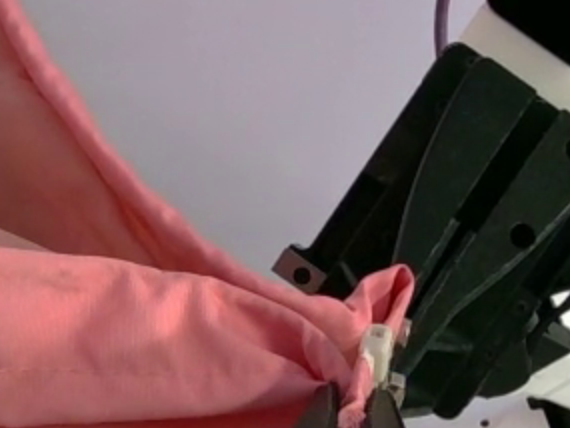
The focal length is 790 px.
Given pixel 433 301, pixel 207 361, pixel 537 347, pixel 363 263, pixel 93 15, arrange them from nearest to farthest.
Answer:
pixel 207 361 < pixel 433 301 < pixel 363 263 < pixel 537 347 < pixel 93 15

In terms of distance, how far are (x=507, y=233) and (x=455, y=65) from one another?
0.060m

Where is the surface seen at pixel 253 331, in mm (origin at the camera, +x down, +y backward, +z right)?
(25, -169, -7)

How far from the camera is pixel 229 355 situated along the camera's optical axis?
167mm

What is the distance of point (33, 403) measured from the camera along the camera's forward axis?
6.75 inches

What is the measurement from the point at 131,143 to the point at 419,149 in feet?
1.843

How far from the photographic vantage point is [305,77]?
2.462 ft

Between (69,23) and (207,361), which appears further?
(69,23)

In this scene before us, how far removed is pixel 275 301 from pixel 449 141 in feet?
0.279

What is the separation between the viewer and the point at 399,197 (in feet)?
0.798

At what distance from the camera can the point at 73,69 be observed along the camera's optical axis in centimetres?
74.7

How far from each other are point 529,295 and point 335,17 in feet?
1.737

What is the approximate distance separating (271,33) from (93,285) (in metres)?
0.587

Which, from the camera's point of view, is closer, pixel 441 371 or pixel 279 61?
pixel 441 371

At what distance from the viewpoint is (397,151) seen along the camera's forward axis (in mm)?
247

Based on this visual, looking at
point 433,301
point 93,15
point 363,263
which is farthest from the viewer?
point 93,15

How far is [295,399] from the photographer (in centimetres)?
16.3

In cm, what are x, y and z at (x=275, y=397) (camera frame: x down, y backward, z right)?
(3.9, -16.4, -0.2)

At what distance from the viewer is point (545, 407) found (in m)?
0.555

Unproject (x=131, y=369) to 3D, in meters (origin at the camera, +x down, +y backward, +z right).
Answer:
(0.034, -0.171, -0.033)

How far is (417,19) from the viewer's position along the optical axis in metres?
0.731

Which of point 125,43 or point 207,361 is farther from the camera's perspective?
point 125,43
